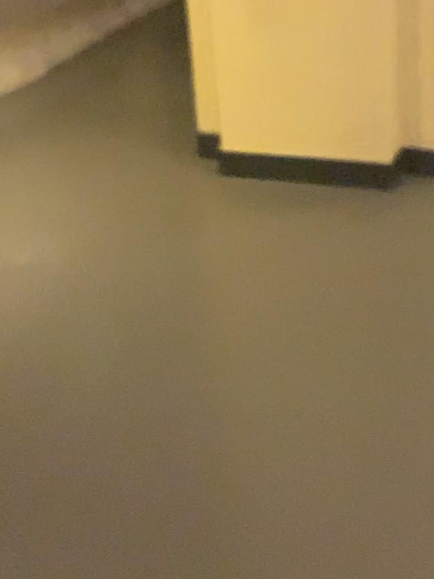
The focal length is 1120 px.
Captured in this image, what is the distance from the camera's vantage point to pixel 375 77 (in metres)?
3.20

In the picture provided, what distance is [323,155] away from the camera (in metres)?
3.38

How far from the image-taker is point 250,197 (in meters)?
3.41

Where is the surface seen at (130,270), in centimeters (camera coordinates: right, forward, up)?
(-23, 306, 5)

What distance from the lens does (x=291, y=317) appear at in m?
2.79

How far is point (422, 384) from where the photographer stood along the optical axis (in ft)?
8.12

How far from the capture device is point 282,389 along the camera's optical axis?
2509 mm

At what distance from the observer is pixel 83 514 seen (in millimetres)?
2200

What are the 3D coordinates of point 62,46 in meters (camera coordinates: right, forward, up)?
(-0.67, 4.84, 1.06)

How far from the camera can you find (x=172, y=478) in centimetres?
227

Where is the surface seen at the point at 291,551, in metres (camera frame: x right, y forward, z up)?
(0.13, 2.06, -0.46)

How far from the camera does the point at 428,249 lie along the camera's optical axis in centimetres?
303
